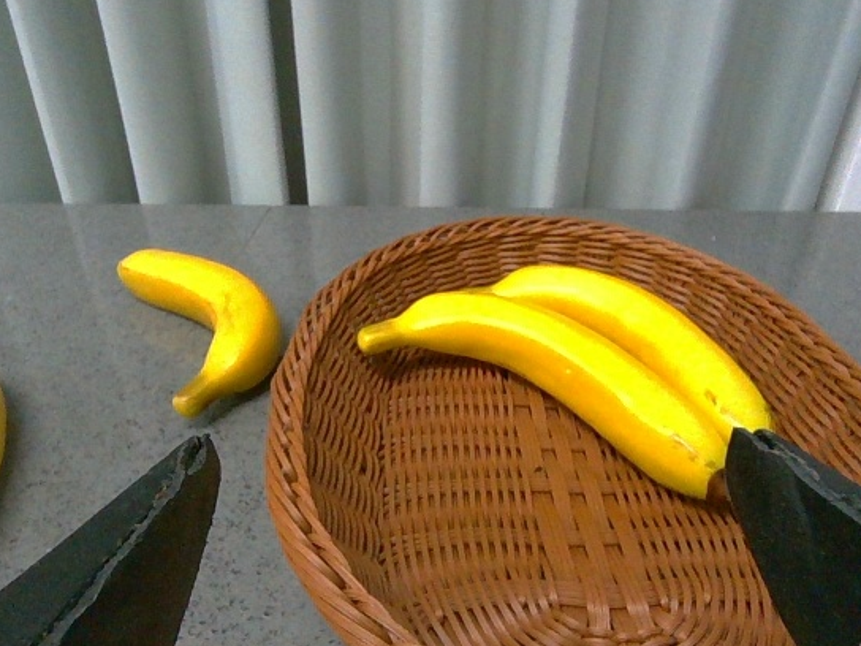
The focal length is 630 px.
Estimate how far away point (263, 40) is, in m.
0.569
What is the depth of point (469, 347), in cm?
35.6
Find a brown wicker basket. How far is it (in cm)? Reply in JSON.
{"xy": [470, 535], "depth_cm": 27.3}
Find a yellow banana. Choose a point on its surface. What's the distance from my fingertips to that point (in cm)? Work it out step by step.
Where the fingertips would meet: pixel (452, 448), depth ≈ 10.0 cm
Yellow banana: pixel (603, 303), depth ≈ 36.7 cm
Forward = object depth - fingertip depth = 36.7 - 10.0 = 26.7 cm
Right of the fingertips ≈ 10.9 cm
Down from the fingertips ≈ -2.5 cm
Total distance = √(forward² + right² + down²) = √(26.7² + 10.9² + (-2.5)²) = 28.9 cm
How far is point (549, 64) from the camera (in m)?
0.574
